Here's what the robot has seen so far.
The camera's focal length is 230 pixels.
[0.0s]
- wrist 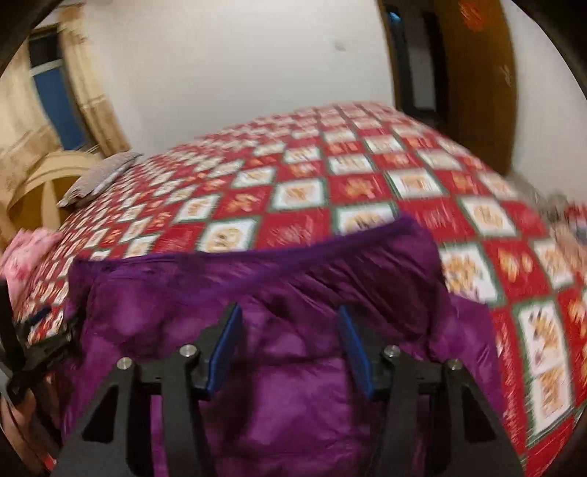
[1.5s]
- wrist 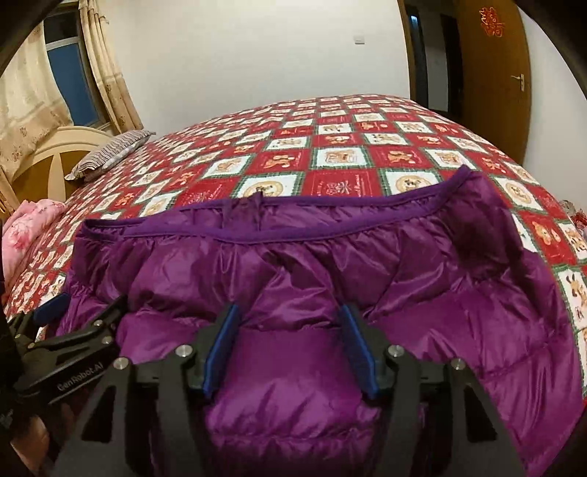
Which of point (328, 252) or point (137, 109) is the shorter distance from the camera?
point (328, 252)
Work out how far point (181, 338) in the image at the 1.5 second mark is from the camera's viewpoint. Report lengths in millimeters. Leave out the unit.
107
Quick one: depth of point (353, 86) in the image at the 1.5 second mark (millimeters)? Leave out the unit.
1507
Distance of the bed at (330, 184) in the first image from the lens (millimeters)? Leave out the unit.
361
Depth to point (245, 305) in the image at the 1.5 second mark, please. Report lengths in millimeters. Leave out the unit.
123
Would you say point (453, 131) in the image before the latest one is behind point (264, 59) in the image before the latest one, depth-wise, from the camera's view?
Yes.
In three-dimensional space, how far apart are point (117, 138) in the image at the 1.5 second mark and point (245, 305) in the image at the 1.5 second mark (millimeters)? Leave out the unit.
1598
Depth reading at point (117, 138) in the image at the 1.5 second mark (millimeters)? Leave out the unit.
1020
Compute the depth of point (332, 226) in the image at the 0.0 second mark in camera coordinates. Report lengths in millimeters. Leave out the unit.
286
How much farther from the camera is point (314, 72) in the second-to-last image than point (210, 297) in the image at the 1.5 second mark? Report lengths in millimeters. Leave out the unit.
1329
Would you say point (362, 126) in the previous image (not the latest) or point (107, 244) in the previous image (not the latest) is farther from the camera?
point (362, 126) in the previous image (not the latest)
